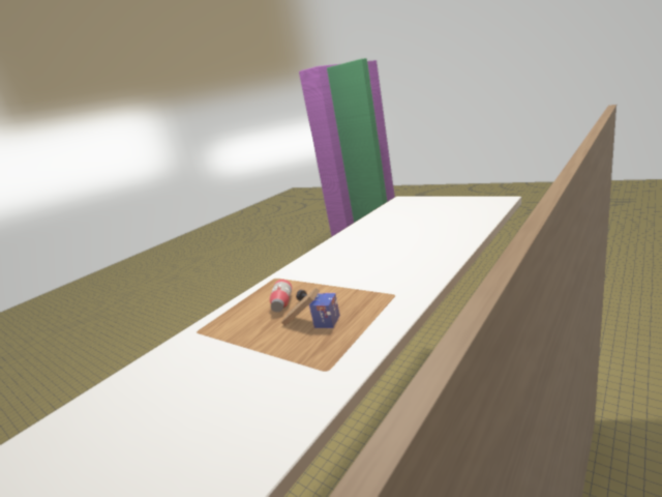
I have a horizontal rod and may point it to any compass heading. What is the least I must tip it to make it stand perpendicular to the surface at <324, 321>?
0 deg
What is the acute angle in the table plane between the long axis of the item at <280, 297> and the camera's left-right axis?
88 deg
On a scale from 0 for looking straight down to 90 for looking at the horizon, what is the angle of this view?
69 deg
